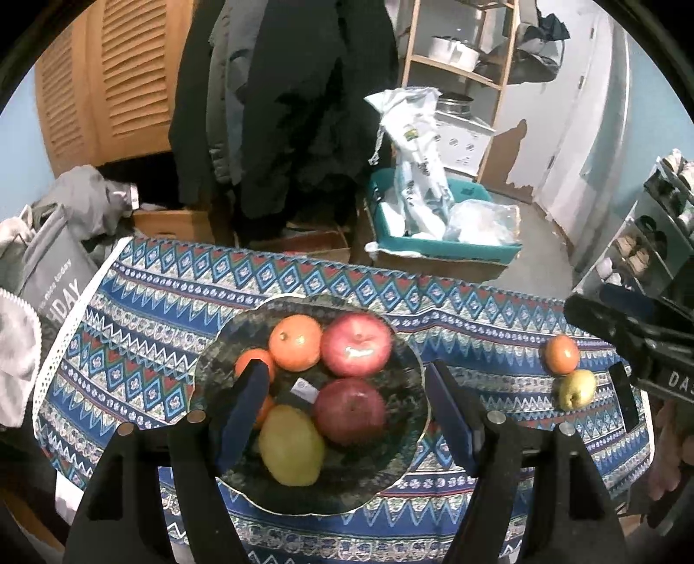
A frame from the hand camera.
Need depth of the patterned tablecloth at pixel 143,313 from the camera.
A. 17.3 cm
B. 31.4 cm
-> B. 31.4 cm
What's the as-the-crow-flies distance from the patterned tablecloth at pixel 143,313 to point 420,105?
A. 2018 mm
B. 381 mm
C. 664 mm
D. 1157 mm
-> C. 664 mm
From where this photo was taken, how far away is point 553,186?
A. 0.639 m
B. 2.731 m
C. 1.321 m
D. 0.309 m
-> C. 1.321 m
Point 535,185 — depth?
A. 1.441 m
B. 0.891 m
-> A. 1.441 m
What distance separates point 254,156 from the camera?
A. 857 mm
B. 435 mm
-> B. 435 mm
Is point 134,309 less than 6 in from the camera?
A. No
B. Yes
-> A. No
